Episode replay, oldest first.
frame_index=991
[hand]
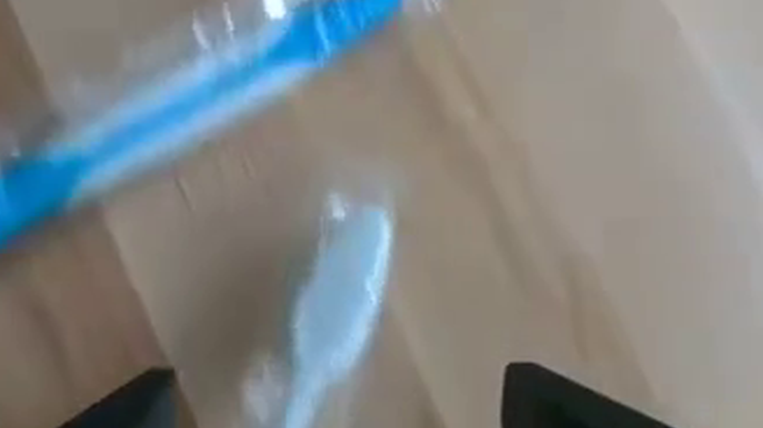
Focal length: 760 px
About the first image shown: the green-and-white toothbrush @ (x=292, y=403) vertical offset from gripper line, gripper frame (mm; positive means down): +17
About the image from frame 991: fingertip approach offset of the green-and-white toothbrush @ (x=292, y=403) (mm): 26
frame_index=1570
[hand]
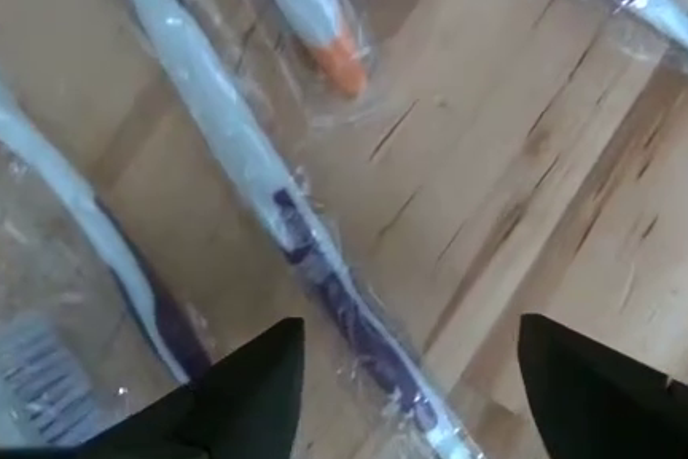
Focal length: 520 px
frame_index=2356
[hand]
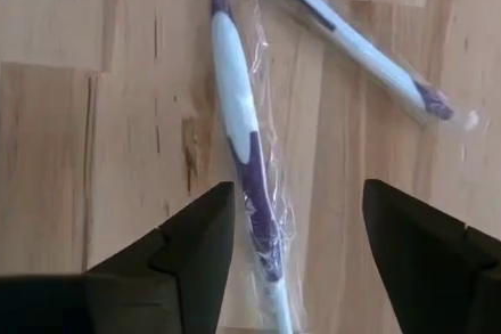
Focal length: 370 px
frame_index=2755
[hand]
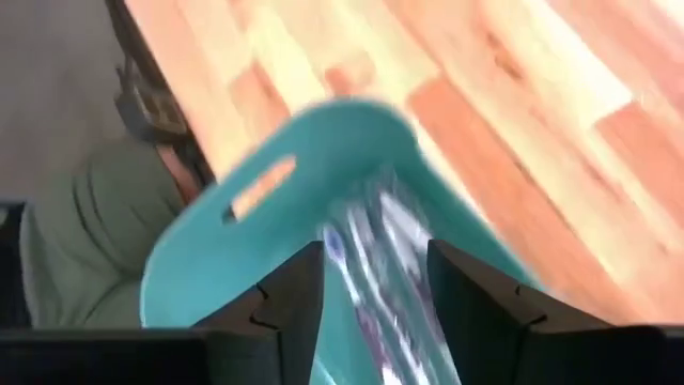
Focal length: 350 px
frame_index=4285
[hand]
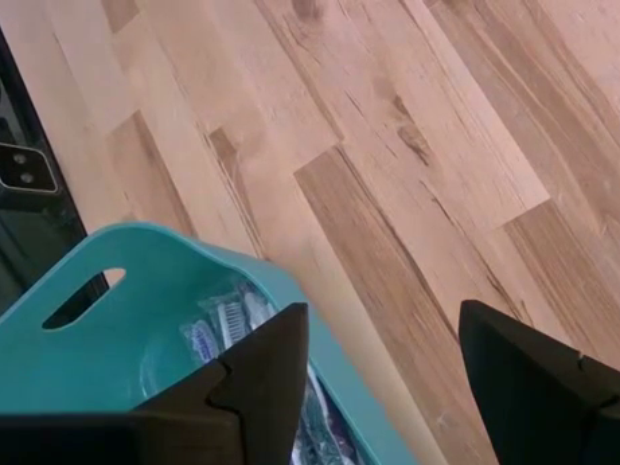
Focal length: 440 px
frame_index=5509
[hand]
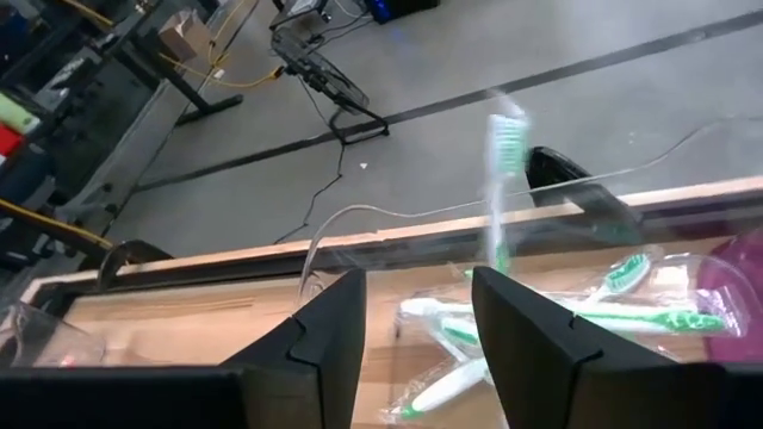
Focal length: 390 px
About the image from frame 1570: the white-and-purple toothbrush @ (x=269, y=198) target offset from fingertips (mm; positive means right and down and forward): -33, -26, +14
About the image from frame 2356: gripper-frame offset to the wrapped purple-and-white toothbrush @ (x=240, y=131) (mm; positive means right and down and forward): -23, -3, +41
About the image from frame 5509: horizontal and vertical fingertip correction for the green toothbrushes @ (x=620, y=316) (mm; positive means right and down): +119, +74
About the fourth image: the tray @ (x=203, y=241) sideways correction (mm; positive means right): -101
